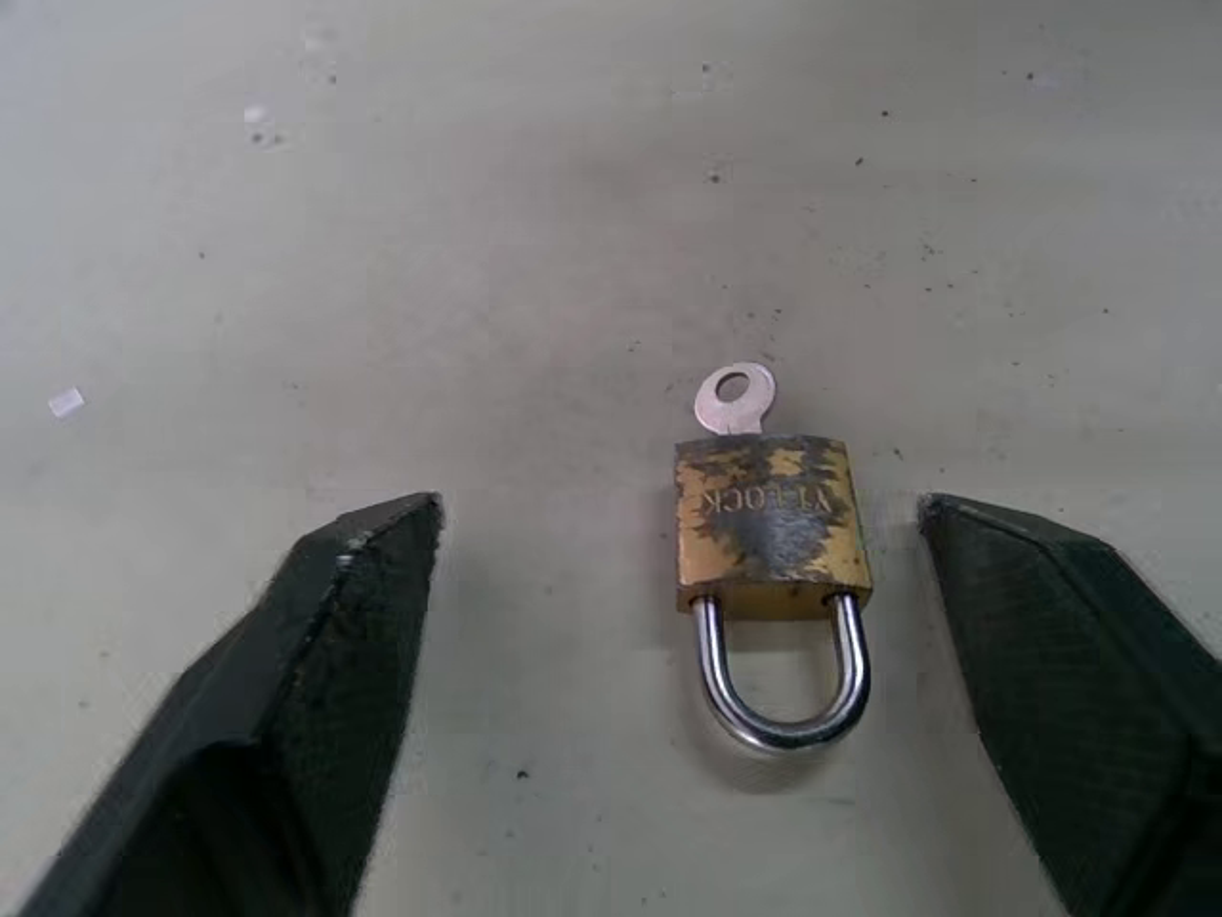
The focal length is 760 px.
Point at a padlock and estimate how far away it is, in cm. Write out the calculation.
Location: (766, 514)
Endpoints: (679, 559), (864, 553)
Size in pixels = √((864 − 679)² + (559 − 553)²) = 185 px
True size ≈ 2.3 cm
Distance from the camera = focal length × true size ÷ size in pixels = 760 × 2.3 ÷ 185 = 9.4 cm
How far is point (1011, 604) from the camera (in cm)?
8.0
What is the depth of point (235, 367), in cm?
12.9
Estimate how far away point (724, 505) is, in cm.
9.9
